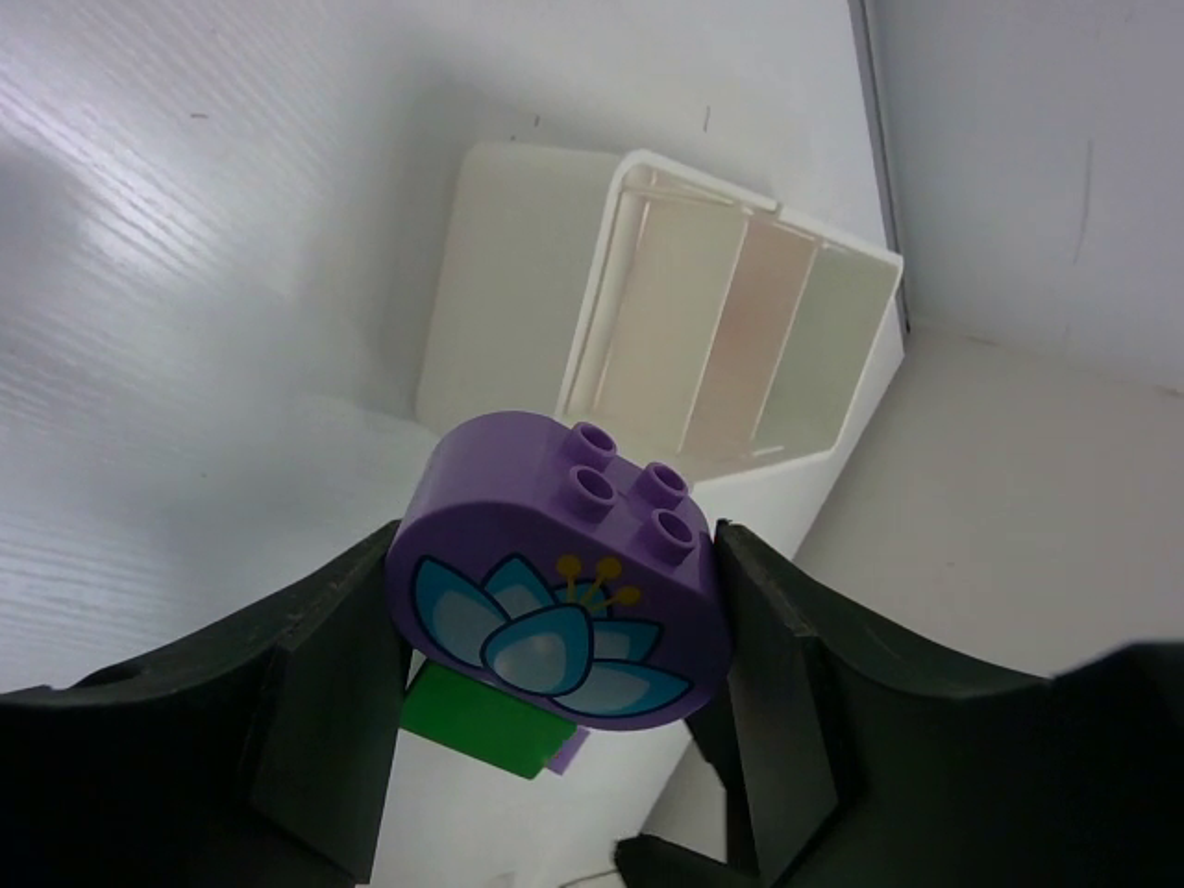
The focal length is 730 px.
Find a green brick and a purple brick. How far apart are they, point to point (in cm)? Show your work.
Green brick: pixel (454, 711), depth ≈ 13.3 cm
Purple brick: pixel (552, 568), depth ≈ 11.5 cm
Gap in the image plane ≈ 3.5 cm
Depth gap = 13.3 - 11.5 = 1.8 cm
Distance = √(gap in the image plane² + depth gap²) = √(3.5² + 1.8²) = 3.9 cm
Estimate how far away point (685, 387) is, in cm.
38.5
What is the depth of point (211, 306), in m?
0.24
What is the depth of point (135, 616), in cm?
26.1
